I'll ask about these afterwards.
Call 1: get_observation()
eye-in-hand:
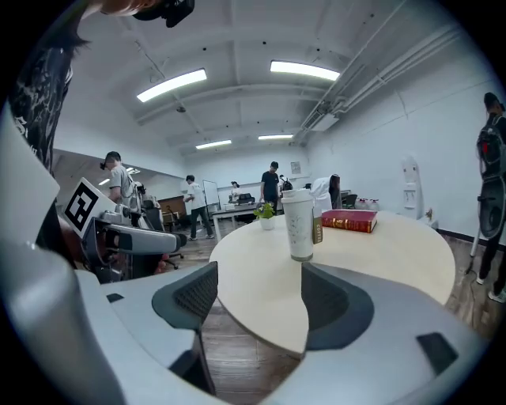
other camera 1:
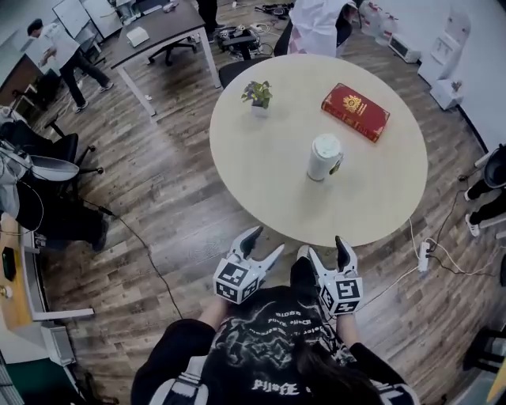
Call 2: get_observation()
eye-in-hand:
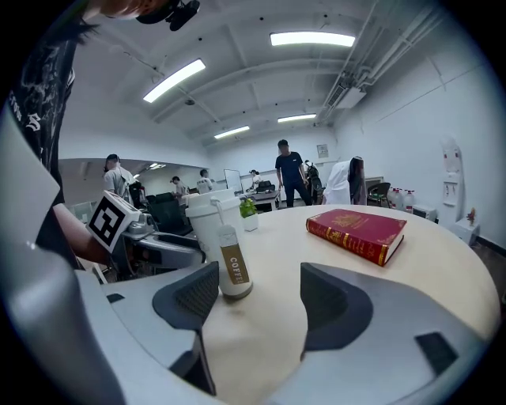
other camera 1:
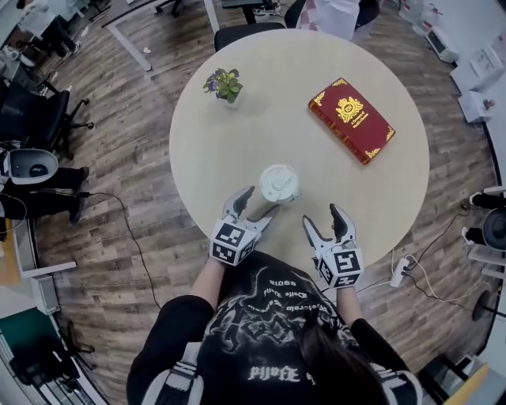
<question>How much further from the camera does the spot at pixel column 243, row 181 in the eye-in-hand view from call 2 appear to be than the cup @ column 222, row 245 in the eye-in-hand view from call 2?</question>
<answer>Approx. 521 centimeters</answer>
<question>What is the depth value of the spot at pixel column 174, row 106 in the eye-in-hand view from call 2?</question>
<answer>Approx. 243 centimeters</answer>
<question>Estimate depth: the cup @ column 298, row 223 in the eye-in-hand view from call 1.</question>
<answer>Approx. 30 centimeters</answer>
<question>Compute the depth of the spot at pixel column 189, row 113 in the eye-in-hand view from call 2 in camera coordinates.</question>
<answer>Approx. 301 centimeters</answer>
